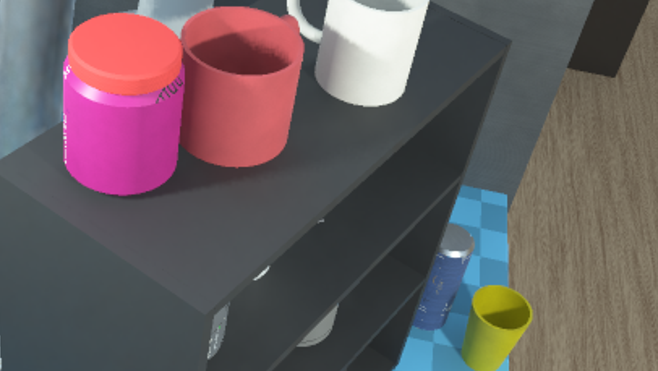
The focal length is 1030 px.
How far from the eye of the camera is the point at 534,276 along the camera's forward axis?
2.371 m

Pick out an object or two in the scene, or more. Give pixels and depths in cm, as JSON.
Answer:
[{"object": "mug", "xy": [239, 104], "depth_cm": 66.8}, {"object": "cup", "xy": [491, 341], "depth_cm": 114.1}]

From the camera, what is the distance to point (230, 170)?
70.2 cm

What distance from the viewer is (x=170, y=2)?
1.104 metres

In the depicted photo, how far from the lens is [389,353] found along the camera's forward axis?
116.1 cm

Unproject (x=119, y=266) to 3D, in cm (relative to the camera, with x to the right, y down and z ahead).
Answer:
(-13.0, 5.0, 63.1)

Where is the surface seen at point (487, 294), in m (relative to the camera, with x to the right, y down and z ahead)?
(0.177, 0.122, 1.174)

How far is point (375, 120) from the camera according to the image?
77.0cm

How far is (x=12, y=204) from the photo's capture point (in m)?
0.669

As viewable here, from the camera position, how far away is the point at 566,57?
127.8 centimetres

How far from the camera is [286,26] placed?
2.322ft
